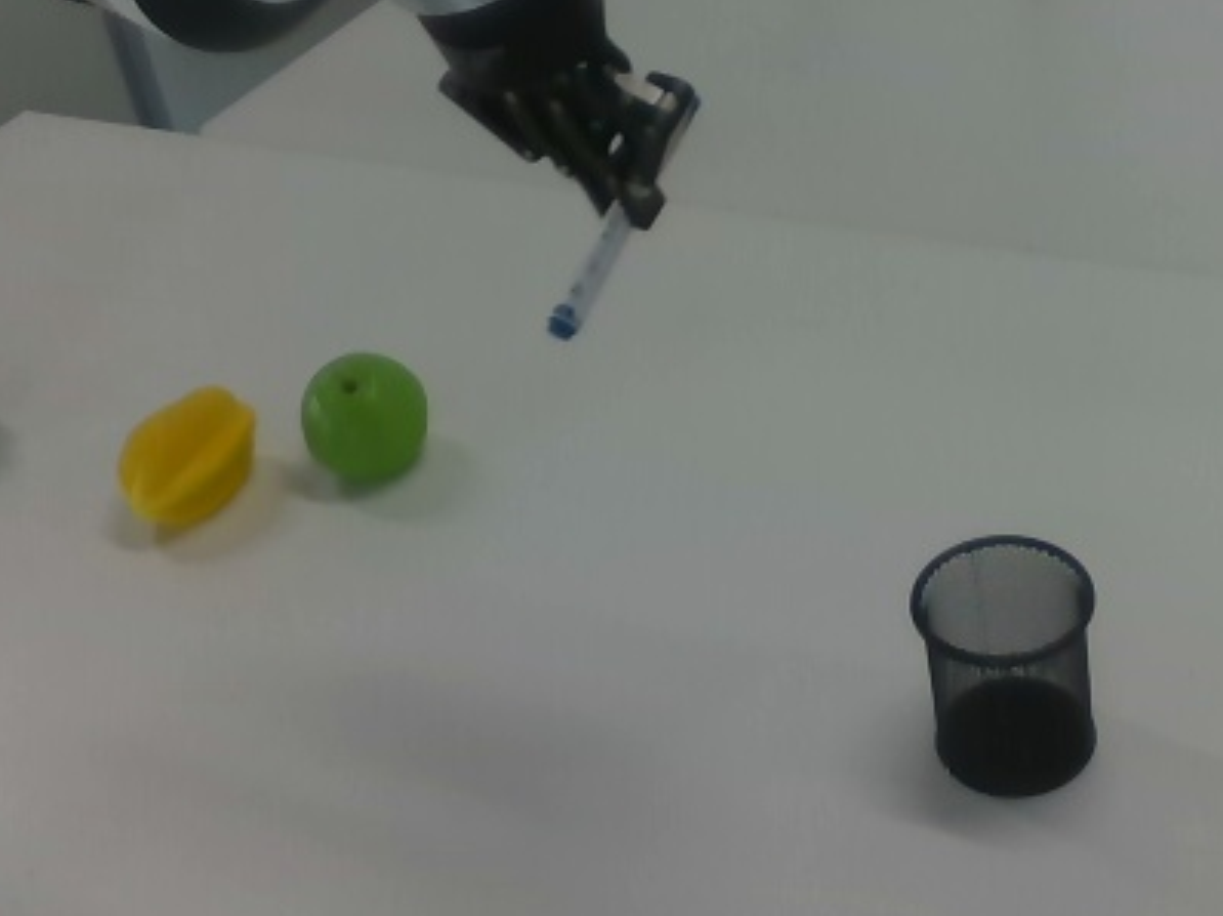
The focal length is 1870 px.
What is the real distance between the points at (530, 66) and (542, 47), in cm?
1.0
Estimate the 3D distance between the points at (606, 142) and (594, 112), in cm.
2.6
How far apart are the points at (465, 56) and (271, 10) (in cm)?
13.9
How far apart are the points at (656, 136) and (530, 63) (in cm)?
6.7
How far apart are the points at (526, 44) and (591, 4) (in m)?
0.04
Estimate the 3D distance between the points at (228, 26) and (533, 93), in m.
0.21
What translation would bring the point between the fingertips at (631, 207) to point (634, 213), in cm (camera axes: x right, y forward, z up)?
0.3, -2.2, -0.4
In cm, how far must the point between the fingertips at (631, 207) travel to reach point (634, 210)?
2.3
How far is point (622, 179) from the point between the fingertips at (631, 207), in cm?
4.9
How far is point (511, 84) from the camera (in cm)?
78.7
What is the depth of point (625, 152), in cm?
86.1
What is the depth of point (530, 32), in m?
0.77
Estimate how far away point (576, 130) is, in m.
0.83
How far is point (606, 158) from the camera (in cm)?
85.2
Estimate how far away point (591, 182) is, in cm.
89.4
